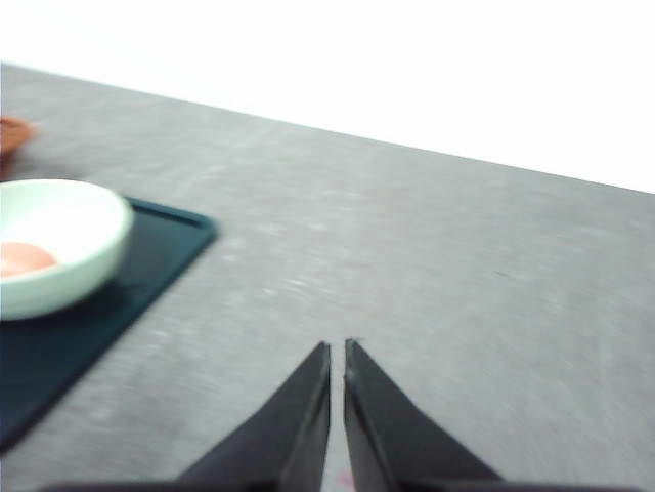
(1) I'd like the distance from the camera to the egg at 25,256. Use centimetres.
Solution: 31.4
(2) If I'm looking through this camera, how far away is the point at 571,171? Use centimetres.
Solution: 67.1
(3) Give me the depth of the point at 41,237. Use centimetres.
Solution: 36.5
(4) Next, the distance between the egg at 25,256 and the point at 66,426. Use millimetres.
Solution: 122
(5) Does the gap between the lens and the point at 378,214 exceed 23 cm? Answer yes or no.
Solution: Yes
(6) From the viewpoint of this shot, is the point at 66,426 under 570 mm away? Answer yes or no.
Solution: Yes
